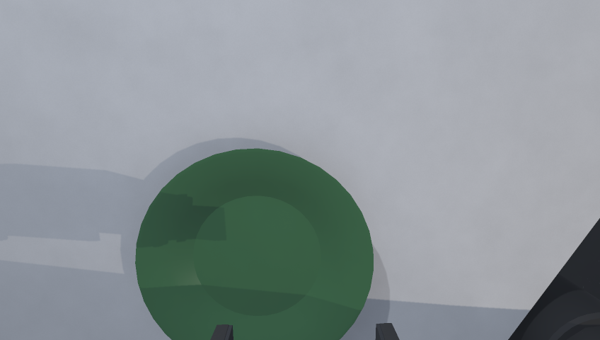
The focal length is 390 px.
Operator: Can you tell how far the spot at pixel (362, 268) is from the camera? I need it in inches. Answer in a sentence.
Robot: The z-distance from the camera to the spot at pixel (362, 268) is 11.6 inches.
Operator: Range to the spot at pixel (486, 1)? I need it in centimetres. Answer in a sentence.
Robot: From the viewpoint of this photo, the spot at pixel (486, 1) is 27.9 centimetres away.
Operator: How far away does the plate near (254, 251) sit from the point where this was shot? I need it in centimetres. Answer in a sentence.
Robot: The plate near (254, 251) lies at roughly 30.4 centimetres from the camera.
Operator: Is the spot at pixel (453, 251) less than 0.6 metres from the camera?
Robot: yes
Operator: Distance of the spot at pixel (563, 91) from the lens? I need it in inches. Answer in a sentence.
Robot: The estimated depth of the spot at pixel (563, 91) from the camera is 11.5 inches.
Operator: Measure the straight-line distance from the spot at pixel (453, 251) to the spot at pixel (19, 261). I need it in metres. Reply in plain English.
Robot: Straight-line distance, the spot at pixel (453, 251) to the spot at pixel (19, 261): 0.341 metres.
